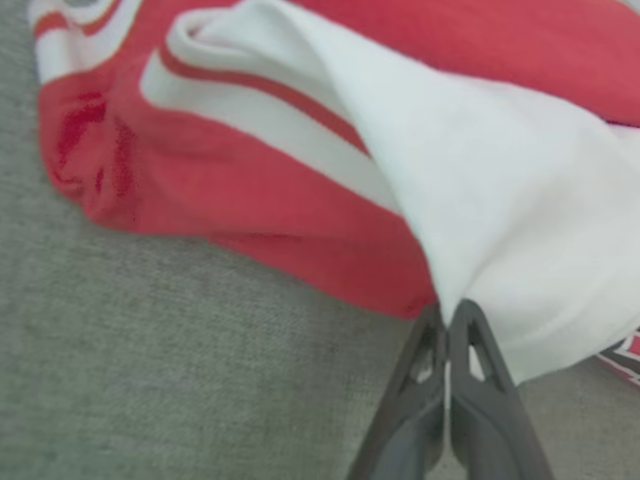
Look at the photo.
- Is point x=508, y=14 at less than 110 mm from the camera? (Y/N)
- N
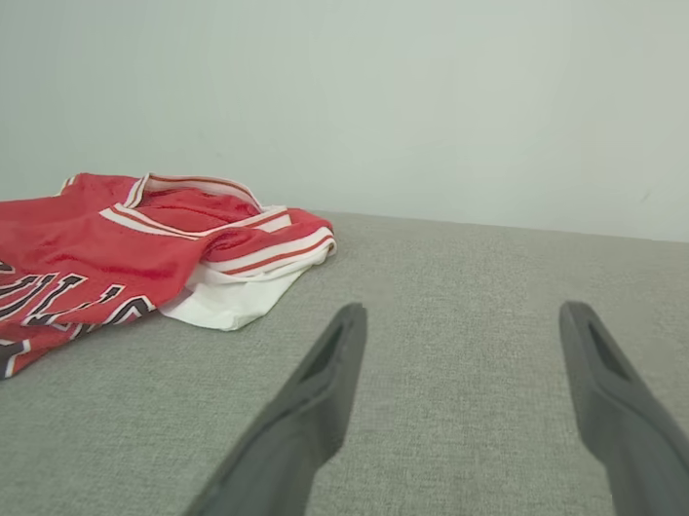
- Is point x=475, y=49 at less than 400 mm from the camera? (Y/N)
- N
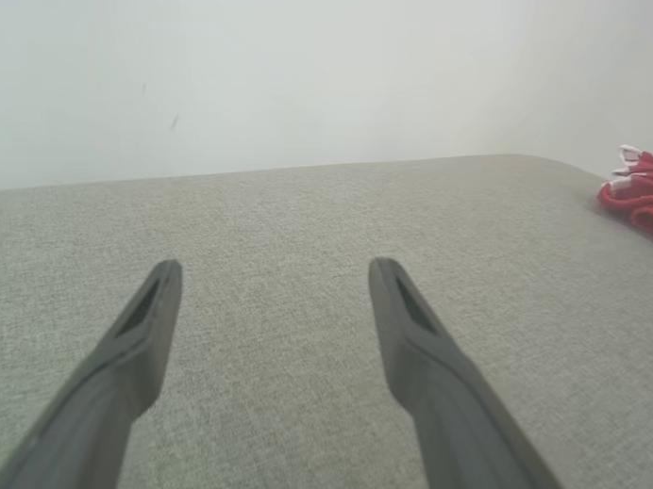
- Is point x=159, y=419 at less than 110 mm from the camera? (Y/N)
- N
